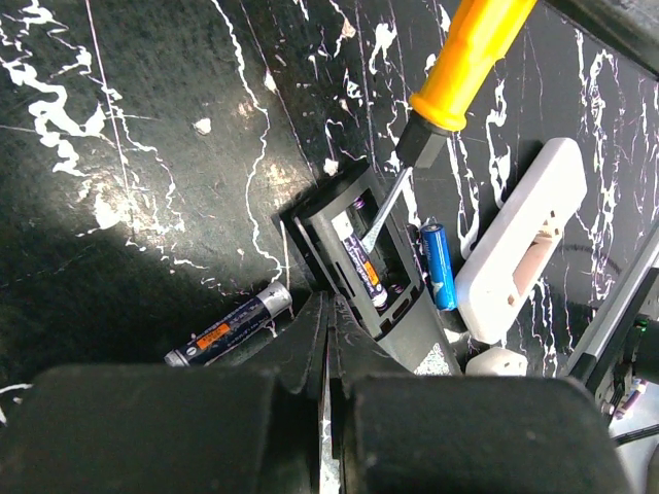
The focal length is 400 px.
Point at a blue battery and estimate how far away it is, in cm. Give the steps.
Location: (434, 234)
Edges: (431, 223), (447, 308)
Apparent span = sqrt((447 - 431)^2 + (308 - 223)^2) = 86 px
Physical span: about 4.2 cm
Depth = focal length * physical span / apparent span = 400 * 4.2 / 86 = 19.5 cm
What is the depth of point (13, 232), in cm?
9.2
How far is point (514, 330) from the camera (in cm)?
26.2
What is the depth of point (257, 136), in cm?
12.8
